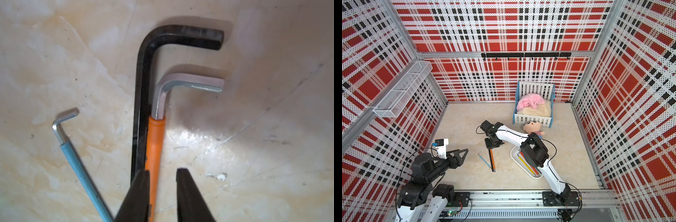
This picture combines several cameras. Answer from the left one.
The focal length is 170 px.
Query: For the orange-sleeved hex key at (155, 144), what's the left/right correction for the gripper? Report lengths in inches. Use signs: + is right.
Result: -0.1
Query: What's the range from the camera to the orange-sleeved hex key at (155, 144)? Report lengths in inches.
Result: 4.7
